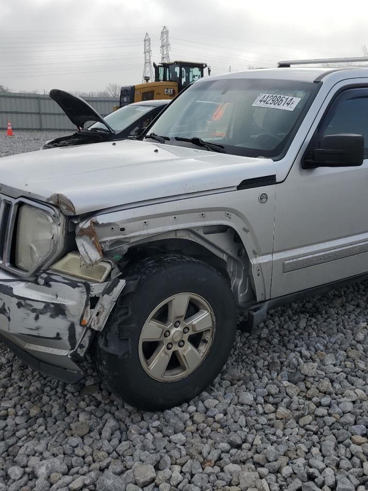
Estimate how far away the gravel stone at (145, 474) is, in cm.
261.5
